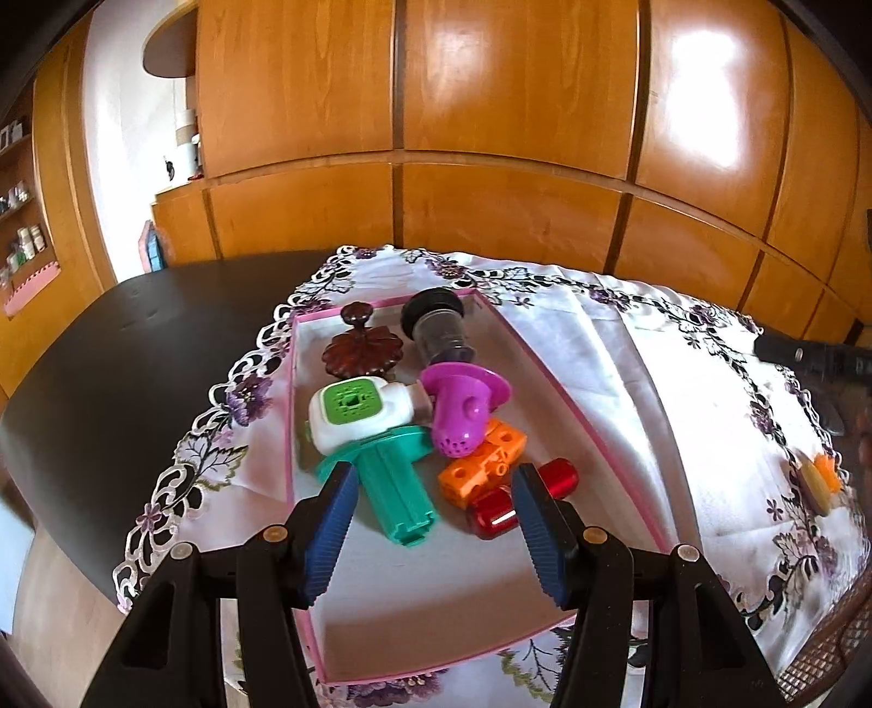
Which has the larger distance to the camera, the glossy red metal cylinder at x=493, y=514 or the shallow pink-rimmed tray at x=567, y=406? Answer in a sentence. Answer: Of the pair the glossy red metal cylinder at x=493, y=514 and the shallow pink-rimmed tray at x=567, y=406, the one farther out is the shallow pink-rimmed tray.
Which lies at the greater depth: the knob at x=360, y=352 or the magenta plastic funnel-shaped strainer at x=460, y=408? Answer in a sentence. Answer: As for the knob at x=360, y=352 and the magenta plastic funnel-shaped strainer at x=460, y=408, the farther away is the knob.
From where this photo was taken, how far away is the black lid at x=430, y=302? Roughly is fine. Answer in a sentence. Answer: The depth of the black lid at x=430, y=302 is 27 cm.
How about the green square cap at x=355, y=414, does it exceed 4.7 cm across? Answer: no
